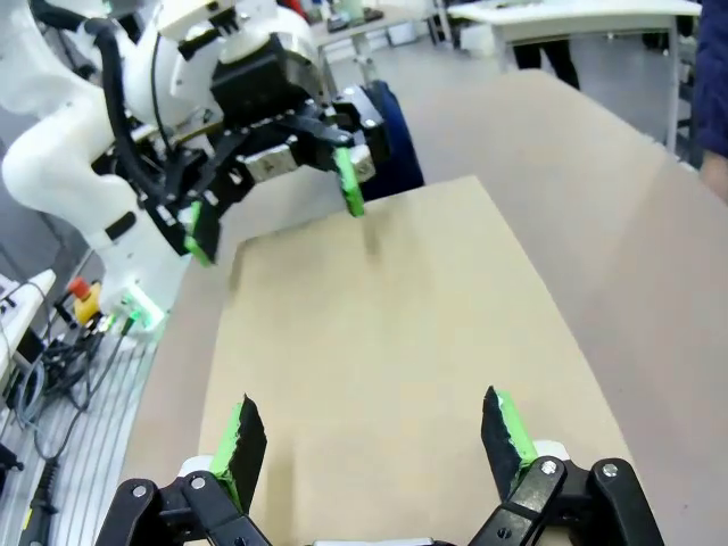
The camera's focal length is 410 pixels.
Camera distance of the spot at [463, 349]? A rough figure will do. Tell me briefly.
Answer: Depth: 164 millimetres.
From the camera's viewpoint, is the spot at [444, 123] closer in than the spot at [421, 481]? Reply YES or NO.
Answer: NO
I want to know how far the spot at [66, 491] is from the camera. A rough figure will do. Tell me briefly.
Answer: Roughly 435 millimetres.
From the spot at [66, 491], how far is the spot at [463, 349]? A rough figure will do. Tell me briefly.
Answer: That's roughly 615 millimetres.
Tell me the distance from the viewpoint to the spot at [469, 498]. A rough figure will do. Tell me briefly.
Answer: 120 millimetres from the camera.
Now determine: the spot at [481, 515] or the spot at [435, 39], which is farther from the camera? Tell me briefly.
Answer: The spot at [435, 39] is further.
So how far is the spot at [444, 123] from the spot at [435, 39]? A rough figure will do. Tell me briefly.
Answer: Somewhere around 4720 millimetres.
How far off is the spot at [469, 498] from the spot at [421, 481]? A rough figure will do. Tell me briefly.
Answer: It's about 18 millimetres.
